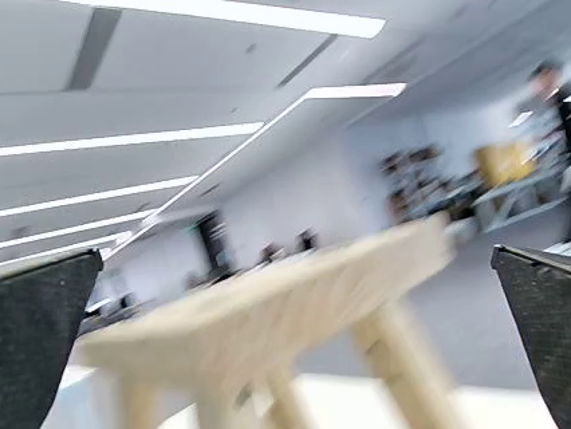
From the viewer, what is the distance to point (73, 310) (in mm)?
85

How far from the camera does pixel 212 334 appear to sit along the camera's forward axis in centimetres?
13.2

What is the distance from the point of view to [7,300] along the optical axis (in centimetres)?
6.6

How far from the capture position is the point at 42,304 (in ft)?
0.246

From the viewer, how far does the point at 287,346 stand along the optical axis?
14.8 centimetres

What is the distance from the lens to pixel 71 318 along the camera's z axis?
0.084 m

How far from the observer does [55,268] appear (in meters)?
0.080
